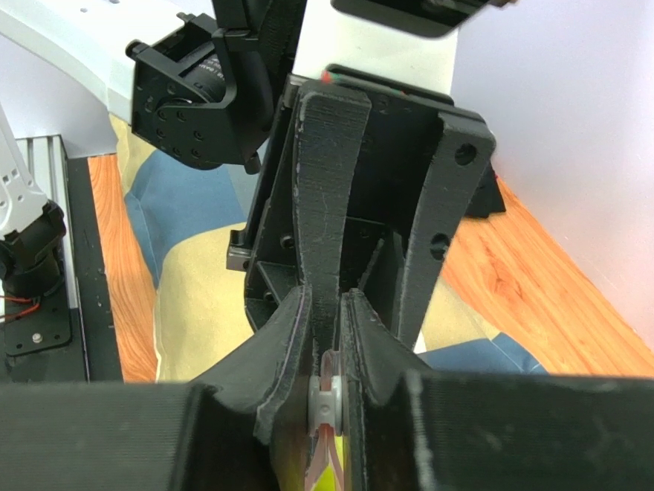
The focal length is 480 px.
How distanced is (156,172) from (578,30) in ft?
2.090

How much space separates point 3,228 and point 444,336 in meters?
0.468

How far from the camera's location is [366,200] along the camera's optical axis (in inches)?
7.22

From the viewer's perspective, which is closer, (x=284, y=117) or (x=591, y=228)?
(x=284, y=117)

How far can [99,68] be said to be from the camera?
268 millimetres

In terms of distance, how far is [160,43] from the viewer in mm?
264

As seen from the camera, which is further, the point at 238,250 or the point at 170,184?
the point at 170,184

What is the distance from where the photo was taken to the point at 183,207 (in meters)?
0.559

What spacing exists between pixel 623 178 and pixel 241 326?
0.581 m

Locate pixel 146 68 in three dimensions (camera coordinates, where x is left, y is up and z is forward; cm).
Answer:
(9.6, 9.4, 25.3)

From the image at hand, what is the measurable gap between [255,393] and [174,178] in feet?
1.840

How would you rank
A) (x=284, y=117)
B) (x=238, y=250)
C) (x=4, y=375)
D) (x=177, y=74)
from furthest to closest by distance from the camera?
(x=4, y=375), (x=177, y=74), (x=238, y=250), (x=284, y=117)

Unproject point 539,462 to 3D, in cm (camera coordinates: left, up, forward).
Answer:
(-1.4, -1.4, 3.1)

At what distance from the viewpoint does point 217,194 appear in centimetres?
56.6

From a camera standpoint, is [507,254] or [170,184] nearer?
[170,184]

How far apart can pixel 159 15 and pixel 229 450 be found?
0.289m

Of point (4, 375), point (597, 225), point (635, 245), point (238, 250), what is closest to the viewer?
point (238, 250)

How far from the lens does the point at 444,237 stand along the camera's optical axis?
17.4cm

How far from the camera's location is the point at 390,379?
0.080m

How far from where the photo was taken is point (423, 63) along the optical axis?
16.9 cm

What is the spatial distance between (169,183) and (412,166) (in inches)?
18.67

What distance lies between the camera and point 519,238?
2.674 feet

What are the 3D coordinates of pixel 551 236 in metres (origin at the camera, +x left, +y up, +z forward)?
(-0.388, 0.016, 0.829)
